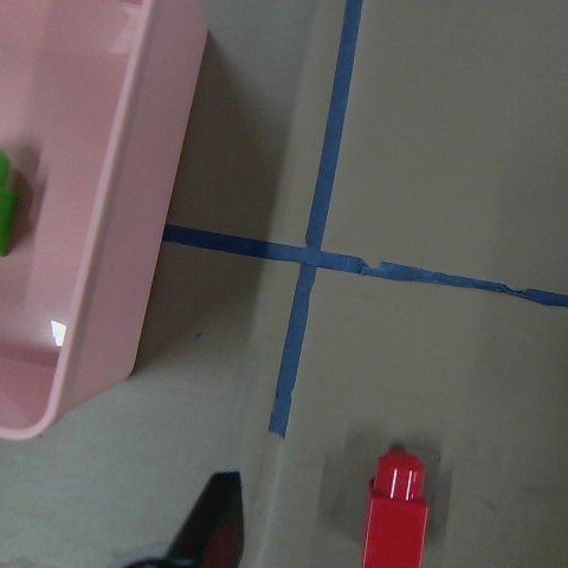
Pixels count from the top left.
the red block at (x=395, y=523) offset above or below gripper aim (wrist camera):
down: 0.08 meters
depth reading for the red block at (x=395, y=523):
0.29 meters
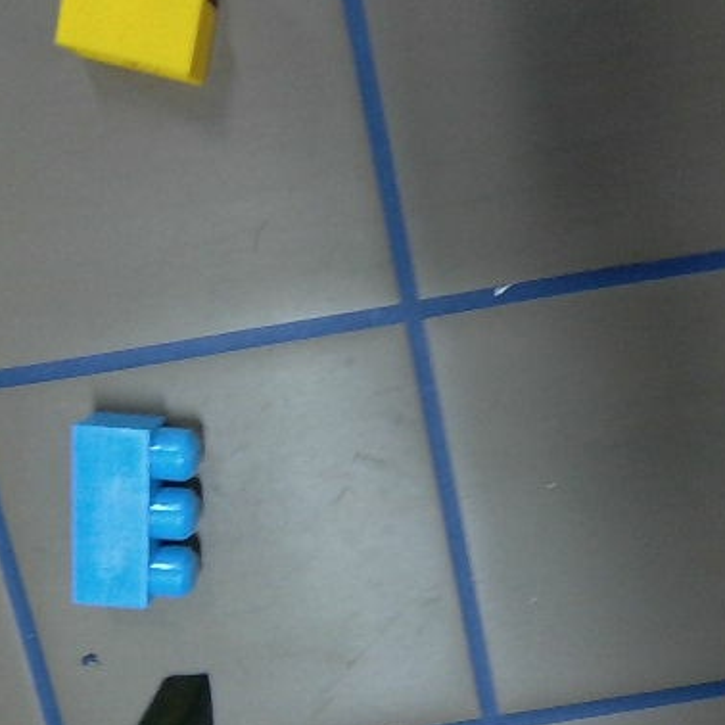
the yellow block at (x=121, y=18) offset above or below gripper aim (wrist camera):
up: 0.19 meters
depth reading for the yellow block at (x=121, y=18):
0.41 meters
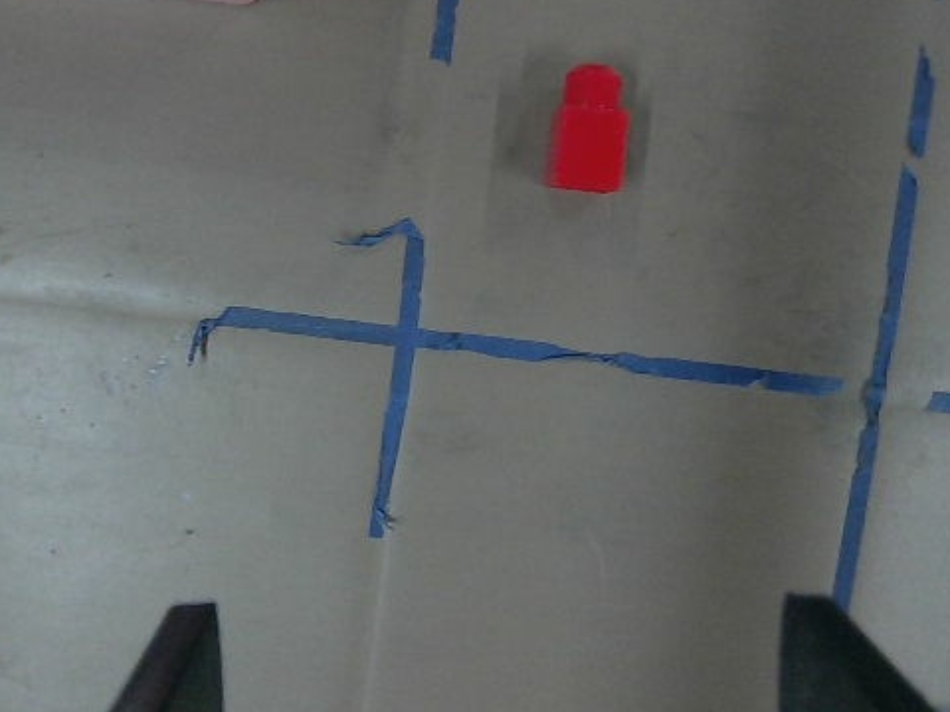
the red block at (x=592, y=125) offset above or below gripper aim (wrist camera):
up: 0.10 meters
depth reading for the red block at (x=592, y=125):
0.42 meters
